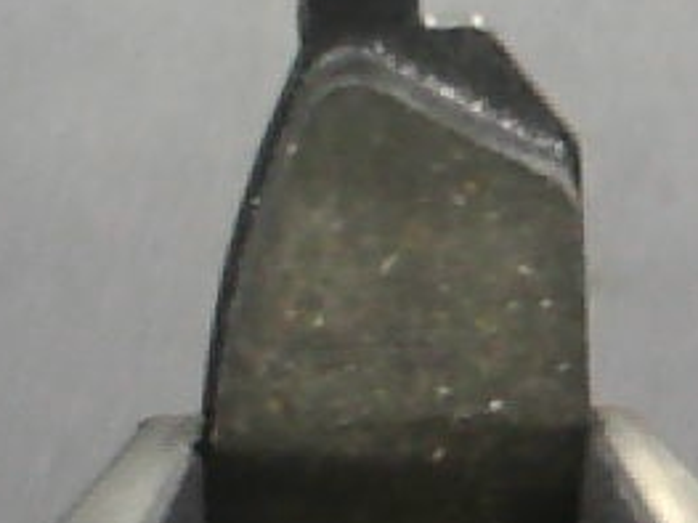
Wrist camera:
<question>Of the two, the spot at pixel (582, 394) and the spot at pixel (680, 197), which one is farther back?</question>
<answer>the spot at pixel (680, 197)</answer>
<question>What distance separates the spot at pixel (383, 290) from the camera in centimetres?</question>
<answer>about 12 cm</answer>
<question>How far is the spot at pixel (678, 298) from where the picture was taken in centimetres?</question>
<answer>about 42 cm</answer>
